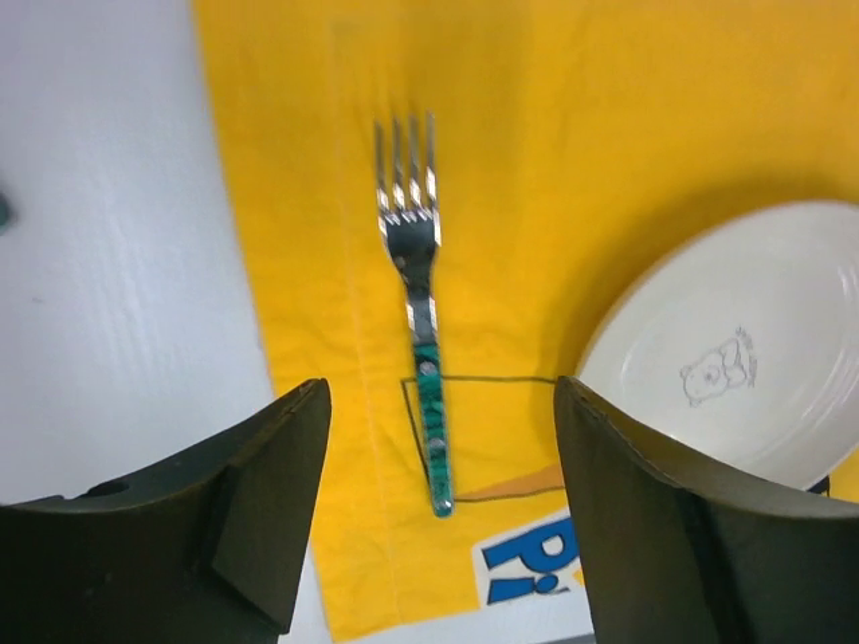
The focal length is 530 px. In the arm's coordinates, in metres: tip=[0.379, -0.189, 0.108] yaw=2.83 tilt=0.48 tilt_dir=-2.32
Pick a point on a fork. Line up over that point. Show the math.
Fork: at (418, 294)
Where the gripper would land: (397, 281)
Gap right in the image ≈ 0.009 m
Gap up in the image ≈ -0.005 m
Image right, in the arm's axes = (cos(yaw), sin(yaw)) = (cos(2.83), sin(2.83)) = (-0.952, 0.307)
Image up, in the arm's axes = (-sin(yaw), cos(yaw)) = (-0.307, -0.952)
Move = gap right · image right + gap up · image up = 0.009 · (-0.952, 0.307) + (-0.005) · (-0.307, -0.952) = (-0.007, 0.008) m
Goal = tip + move = (0.379, -0.189) + (-0.007, 0.008) = (0.372, -0.181) m
Length of the move = √((-0.007)² + 0.008²) = 0.011 m
Lined up to begin with (within 0.02 m)? 0.011 < 0.02, so yes
